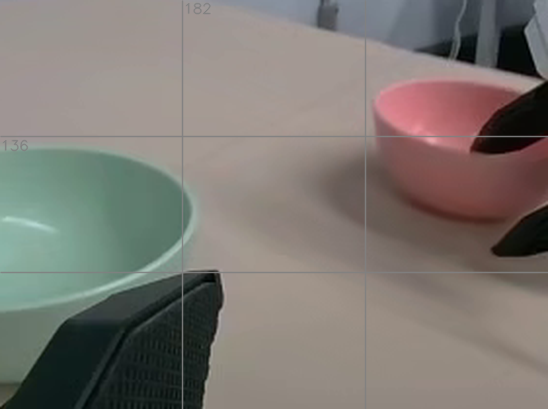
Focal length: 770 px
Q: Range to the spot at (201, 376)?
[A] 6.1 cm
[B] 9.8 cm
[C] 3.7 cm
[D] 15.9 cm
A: [B]
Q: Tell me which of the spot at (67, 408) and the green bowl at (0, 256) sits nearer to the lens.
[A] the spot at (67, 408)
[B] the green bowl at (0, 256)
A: [A]
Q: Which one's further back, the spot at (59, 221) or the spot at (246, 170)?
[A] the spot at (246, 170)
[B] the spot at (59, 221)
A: [A]
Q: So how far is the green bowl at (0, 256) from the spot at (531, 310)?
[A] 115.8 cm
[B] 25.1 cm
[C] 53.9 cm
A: [B]
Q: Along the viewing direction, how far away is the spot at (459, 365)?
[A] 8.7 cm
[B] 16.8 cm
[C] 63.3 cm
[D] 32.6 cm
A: [D]
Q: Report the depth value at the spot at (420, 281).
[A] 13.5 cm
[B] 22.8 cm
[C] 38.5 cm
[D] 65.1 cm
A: [C]
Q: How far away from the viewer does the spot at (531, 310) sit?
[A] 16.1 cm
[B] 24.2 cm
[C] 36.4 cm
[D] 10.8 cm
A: [C]
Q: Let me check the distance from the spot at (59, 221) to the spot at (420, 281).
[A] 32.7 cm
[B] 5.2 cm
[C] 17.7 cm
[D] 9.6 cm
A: [C]
